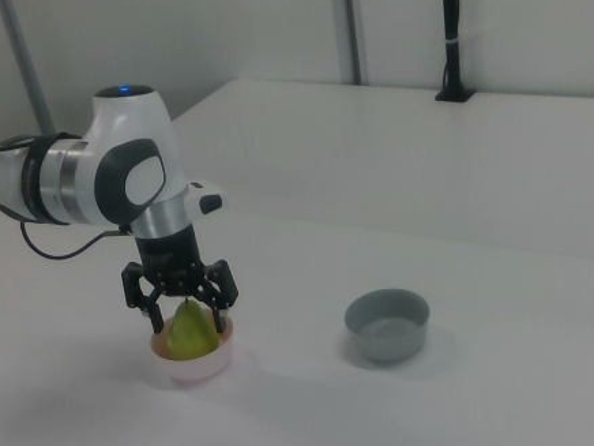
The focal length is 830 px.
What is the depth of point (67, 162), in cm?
90.3
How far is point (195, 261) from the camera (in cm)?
107.7
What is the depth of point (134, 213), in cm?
93.3
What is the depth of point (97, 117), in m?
0.935
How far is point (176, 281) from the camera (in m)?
1.085
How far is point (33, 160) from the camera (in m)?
0.921
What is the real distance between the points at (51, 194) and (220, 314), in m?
0.297
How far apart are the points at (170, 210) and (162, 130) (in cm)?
10.0
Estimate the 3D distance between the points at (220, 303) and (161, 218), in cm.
15.5
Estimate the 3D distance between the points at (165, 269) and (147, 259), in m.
0.026
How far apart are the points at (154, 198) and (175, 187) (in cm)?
3.0
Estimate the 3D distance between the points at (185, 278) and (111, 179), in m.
0.229
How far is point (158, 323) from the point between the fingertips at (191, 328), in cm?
4.6
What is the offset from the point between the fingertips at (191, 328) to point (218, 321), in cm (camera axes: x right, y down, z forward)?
4.2, -1.1, -3.0
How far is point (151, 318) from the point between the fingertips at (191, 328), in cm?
5.5
